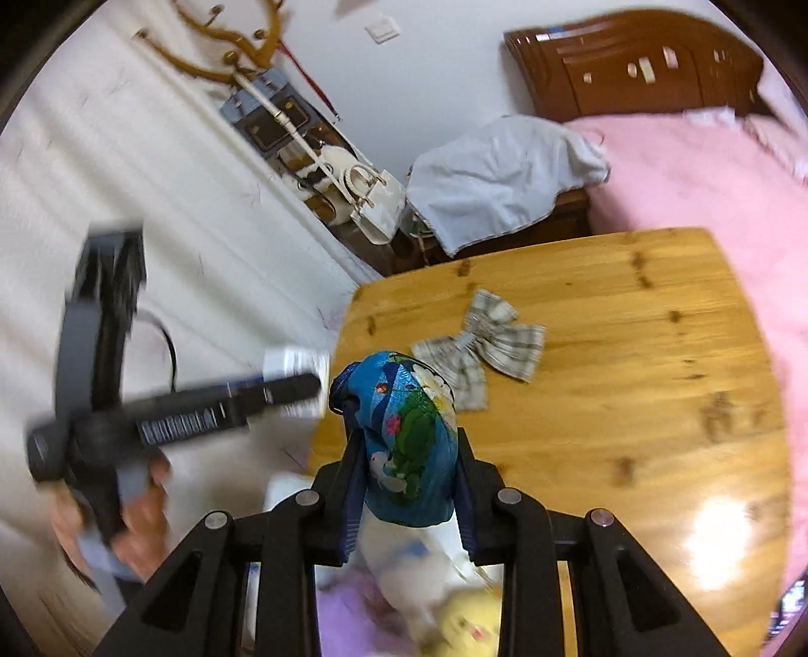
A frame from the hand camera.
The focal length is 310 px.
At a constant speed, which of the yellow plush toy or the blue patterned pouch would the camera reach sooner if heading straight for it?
the blue patterned pouch
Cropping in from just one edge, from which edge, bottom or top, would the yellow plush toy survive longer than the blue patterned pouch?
top
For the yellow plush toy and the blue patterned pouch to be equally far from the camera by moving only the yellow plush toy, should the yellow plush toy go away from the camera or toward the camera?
toward the camera
